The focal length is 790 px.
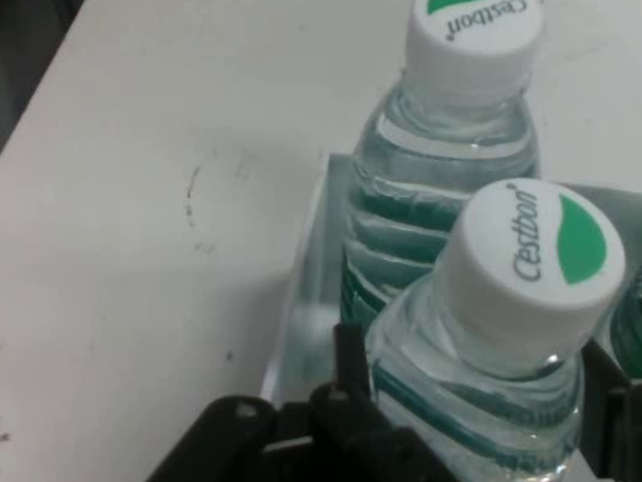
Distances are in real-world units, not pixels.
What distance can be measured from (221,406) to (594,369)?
7.9cm

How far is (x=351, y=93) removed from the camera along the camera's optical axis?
0.448 metres

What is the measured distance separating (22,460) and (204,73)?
0.236 meters

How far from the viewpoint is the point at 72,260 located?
0.377m

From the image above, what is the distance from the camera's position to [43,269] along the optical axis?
0.374 meters

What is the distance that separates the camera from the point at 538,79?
45.5cm

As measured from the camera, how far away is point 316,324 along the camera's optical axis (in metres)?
0.346

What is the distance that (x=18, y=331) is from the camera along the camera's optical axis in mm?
354

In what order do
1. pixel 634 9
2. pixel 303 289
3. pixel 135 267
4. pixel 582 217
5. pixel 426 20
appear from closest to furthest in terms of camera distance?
pixel 582 217, pixel 426 20, pixel 303 289, pixel 135 267, pixel 634 9

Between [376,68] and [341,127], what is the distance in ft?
0.175

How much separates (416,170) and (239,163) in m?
0.207

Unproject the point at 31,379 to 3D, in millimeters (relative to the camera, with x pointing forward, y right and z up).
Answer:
(340, -122, -59)

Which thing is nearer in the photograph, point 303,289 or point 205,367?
point 303,289

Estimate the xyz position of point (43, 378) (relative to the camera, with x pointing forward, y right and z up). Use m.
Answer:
(0.340, -0.118, -0.058)

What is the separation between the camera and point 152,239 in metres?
0.385

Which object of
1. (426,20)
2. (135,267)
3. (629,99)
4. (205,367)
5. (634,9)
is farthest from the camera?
(634,9)

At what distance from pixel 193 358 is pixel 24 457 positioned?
76 mm

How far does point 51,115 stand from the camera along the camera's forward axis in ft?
1.432

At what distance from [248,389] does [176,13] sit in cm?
26.3

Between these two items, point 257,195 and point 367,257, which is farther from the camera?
point 257,195

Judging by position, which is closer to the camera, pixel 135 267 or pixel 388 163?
pixel 388 163

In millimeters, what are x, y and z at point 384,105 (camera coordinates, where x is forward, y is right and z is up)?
(221, 18, 38)

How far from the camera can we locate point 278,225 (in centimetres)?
39.0
